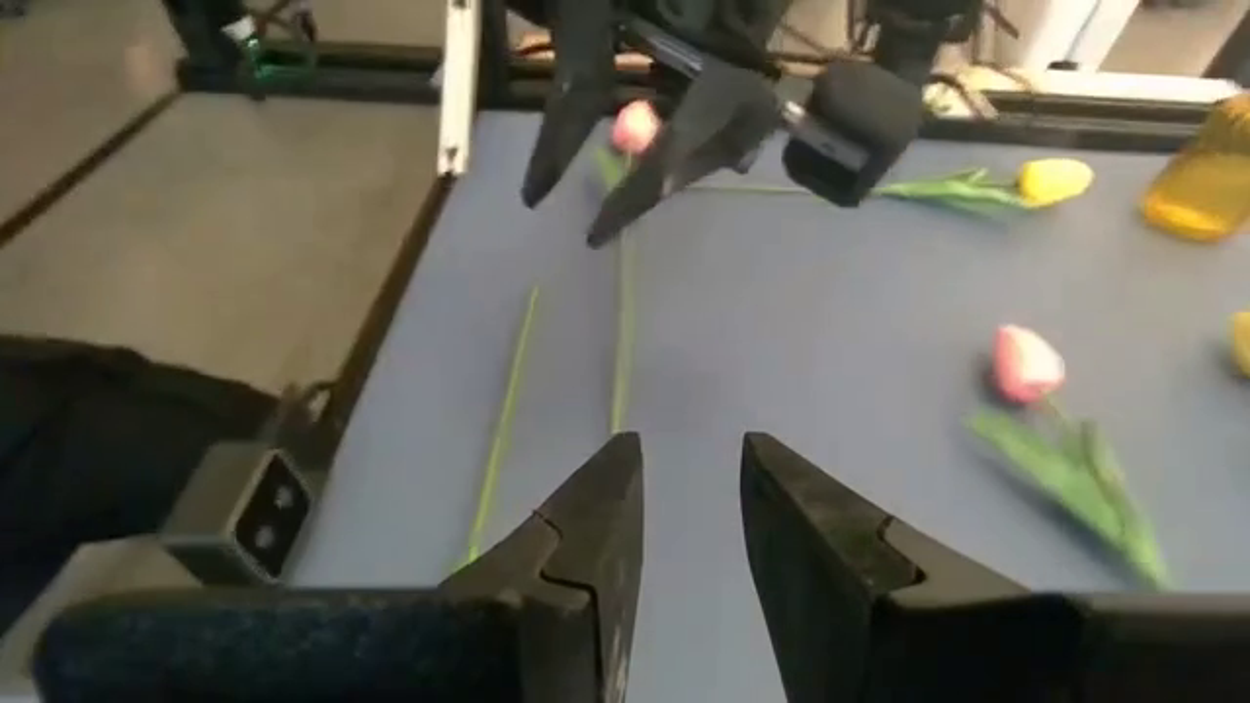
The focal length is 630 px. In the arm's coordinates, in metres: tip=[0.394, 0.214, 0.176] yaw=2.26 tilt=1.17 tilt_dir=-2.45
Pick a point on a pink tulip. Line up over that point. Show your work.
Pink tulip: pixel (1026, 358)
Going straight down, the gripper lands: below the image
Gap right in the image ≈ 0.203 m
Gap up in the image ≈ 0.181 m
Image right, in the arm's axes = (cos(yaw), sin(yaw)) = (cos(2.26), sin(2.26)) = (-0.636, 0.772)
Image up, in the arm's axes = (-sin(yaw), cos(yaw)) = (-0.772, -0.636)
Move = gap right × image right + gap up × image up = 0.203 × (-0.636, 0.772) + 0.181 × (-0.772, -0.636) = (-0.269, 0.042) m
Goal = tip + move = (0.394, 0.214) + (-0.269, 0.042) = (0.125, 0.256) m
Length of the move = √((-0.269)² + 0.042²) = 0.272 m
Lined up to begin with (within 0.02 m)? 0.272 ≥ 0.02, so no
